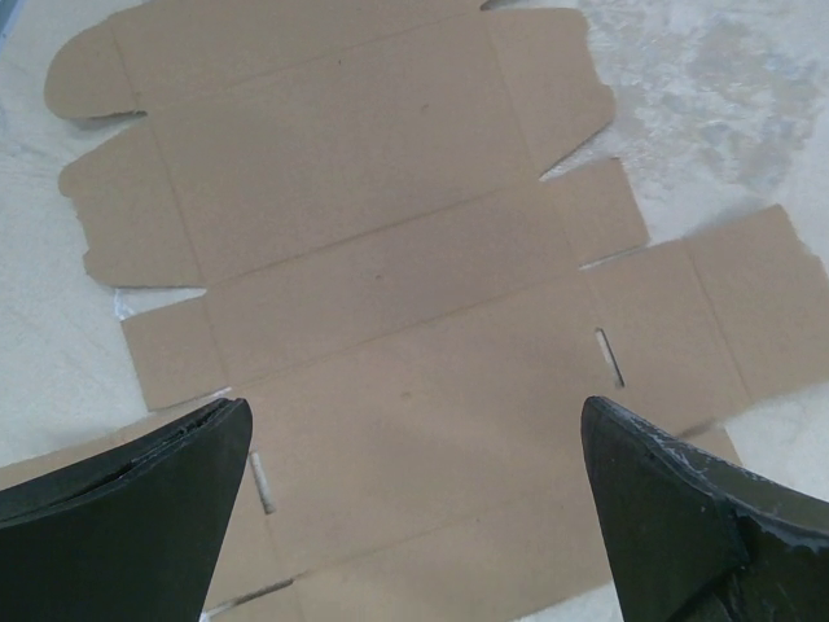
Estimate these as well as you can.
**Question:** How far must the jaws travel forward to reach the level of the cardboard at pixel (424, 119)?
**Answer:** 17.7 centimeters.

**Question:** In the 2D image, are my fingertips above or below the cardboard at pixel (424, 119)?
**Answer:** Below.

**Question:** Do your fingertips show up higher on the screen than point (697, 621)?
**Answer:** Yes.

